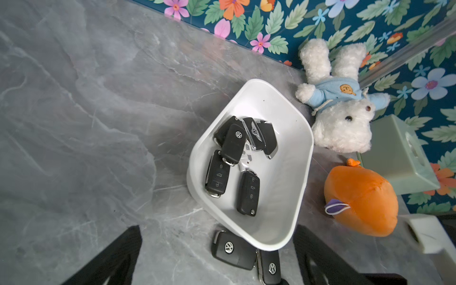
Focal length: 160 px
The distance separating the black Volkswagen-badged car key located at column 249, row 187 from the fingertips is seventeen centimetres.
To be level with the shallow white plastic storage box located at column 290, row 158, the gripper must still advance twenty centimetres.
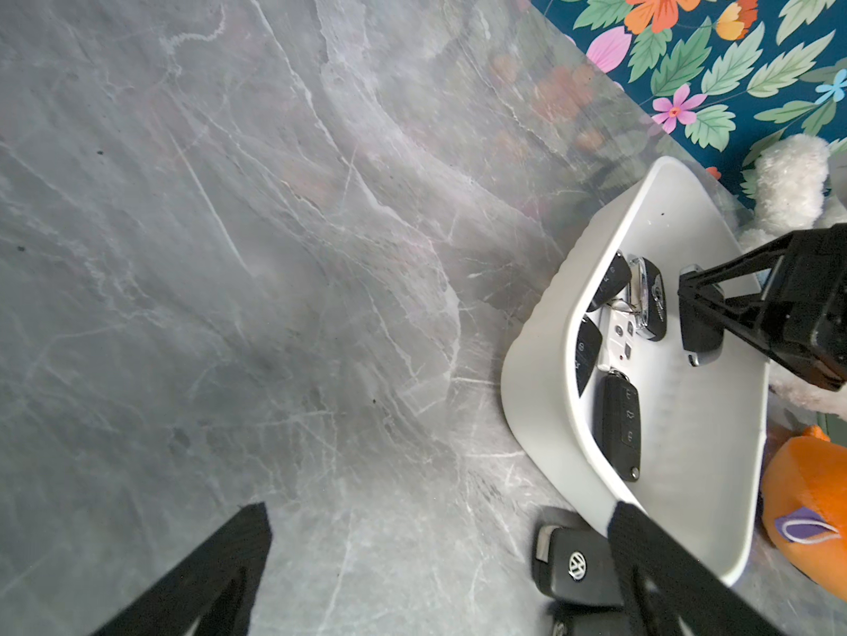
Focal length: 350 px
The distance separating the black car key located at column 616, row 427 from the fingertips is eighteen centimetres.
To be level with the white storage box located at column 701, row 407, the gripper must still advance fourteen centimetres.
